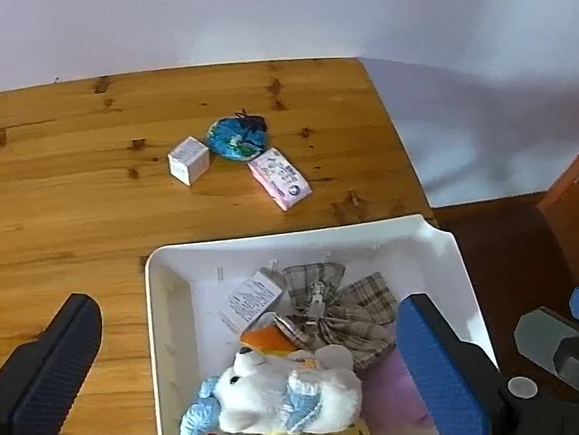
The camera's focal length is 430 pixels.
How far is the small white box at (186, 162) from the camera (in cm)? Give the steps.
Real size ≈ 5.4 cm
Edge pixels: (173, 176), (204, 145)
Apparent size = √((204 - 173)² + (176 - 145)²) = 44 px
Depth = focal length · real size / apparent size = 430 · 5.4 / 44 = 52.8 cm
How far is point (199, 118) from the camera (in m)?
0.597
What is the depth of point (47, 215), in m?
0.487
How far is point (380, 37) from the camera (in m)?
0.645
